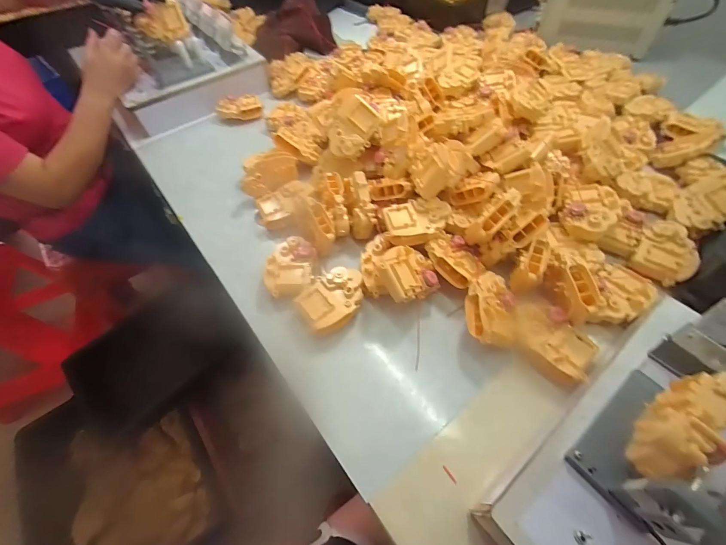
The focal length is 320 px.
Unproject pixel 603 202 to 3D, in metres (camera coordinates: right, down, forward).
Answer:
(0.346, -0.101, 0.465)

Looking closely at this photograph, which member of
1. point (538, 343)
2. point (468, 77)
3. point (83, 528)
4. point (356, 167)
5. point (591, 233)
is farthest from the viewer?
point (83, 528)

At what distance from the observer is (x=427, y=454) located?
1.175 ft

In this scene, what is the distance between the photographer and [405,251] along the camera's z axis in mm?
440

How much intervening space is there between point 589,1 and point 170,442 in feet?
5.26

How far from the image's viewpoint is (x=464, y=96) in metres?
0.69

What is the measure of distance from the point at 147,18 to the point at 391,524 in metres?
1.00

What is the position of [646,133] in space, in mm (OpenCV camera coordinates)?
(522, -257, 596)

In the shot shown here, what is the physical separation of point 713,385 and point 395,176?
417 millimetres

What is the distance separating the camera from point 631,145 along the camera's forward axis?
591mm

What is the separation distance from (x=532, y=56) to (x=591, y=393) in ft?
2.48

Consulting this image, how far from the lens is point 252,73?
0.75 meters

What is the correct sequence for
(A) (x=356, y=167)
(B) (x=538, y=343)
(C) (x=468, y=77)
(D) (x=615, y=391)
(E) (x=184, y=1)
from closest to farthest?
1. (D) (x=615, y=391)
2. (B) (x=538, y=343)
3. (A) (x=356, y=167)
4. (C) (x=468, y=77)
5. (E) (x=184, y=1)

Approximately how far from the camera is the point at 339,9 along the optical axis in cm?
105.0

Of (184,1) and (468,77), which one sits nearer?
(468,77)

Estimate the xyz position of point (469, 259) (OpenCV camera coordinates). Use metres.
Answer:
(0.153, -0.018, 0.466)

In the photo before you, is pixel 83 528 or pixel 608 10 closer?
pixel 608 10

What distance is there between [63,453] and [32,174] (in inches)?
30.07

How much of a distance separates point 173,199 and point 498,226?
1.876 ft

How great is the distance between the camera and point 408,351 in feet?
1.37

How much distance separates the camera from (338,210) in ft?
1.61

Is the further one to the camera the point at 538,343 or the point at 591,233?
the point at 591,233

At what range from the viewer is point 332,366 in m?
0.42
